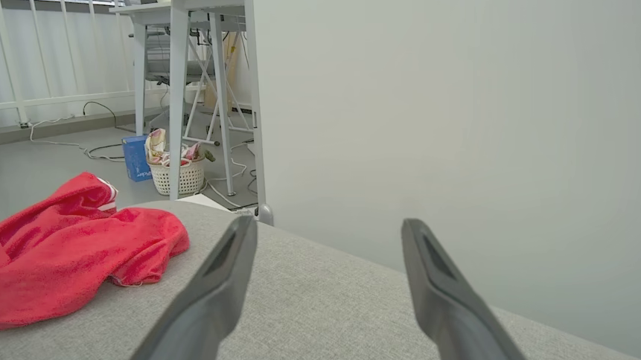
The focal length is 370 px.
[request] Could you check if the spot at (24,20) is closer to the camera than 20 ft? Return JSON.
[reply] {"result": true}
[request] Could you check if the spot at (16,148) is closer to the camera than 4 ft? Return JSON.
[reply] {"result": false}
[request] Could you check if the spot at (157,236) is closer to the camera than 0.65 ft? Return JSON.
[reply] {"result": false}
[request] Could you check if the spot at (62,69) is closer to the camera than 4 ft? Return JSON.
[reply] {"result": false}
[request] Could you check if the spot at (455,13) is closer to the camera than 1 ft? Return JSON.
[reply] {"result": false}
